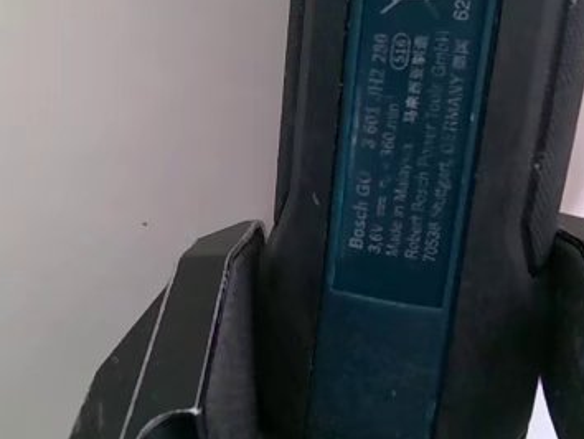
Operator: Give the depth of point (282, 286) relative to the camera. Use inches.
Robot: 3.1
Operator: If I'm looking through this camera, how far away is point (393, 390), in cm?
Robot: 7.8
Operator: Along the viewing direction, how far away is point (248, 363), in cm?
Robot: 7.8
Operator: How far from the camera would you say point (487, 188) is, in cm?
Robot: 6.8
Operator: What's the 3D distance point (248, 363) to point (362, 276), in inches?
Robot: 0.7
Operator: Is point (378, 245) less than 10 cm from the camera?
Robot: yep
